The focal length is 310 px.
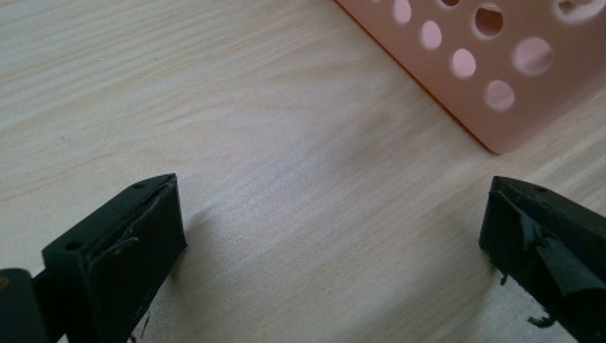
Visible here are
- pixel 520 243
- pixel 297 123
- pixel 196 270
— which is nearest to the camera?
pixel 520 243

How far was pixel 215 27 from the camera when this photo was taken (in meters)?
0.14

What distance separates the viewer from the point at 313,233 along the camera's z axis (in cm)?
10.1

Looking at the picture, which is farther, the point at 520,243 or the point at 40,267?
the point at 40,267

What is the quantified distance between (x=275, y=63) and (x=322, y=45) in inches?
0.92

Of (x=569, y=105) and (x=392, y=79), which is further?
(x=392, y=79)

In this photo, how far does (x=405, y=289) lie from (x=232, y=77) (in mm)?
103

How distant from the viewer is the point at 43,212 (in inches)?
4.14

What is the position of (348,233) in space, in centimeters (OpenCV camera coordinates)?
(1.5, 2.0, 10.1)

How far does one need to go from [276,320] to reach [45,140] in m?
0.11

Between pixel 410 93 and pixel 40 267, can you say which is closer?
pixel 40 267

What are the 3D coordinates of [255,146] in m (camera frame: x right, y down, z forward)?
(-0.018, -0.009, 0.116)

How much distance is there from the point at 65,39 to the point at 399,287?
17.5 centimetres

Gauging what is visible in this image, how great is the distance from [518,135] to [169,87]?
129mm

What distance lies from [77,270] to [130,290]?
15mm

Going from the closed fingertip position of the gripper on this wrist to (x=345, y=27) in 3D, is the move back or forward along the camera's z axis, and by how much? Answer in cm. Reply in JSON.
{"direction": "forward", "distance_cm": 2.9}

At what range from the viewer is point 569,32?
0.07 metres

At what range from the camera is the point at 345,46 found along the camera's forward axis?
0.451 ft

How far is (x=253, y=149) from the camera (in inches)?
4.54

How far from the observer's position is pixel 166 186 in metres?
0.08

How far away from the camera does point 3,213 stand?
0.344 ft

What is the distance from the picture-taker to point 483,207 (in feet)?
0.34

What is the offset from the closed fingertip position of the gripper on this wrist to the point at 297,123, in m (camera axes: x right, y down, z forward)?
(-0.012, -0.026, 0.007)

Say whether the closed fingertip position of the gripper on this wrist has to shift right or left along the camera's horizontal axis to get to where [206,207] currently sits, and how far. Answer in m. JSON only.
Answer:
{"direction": "left", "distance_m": 0.042}

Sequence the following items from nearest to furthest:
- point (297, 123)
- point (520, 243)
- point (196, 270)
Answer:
point (520, 243) → point (196, 270) → point (297, 123)

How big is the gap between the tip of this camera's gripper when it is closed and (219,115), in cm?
5.3

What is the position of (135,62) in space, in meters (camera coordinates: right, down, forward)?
(-0.073, -0.048, 0.135)
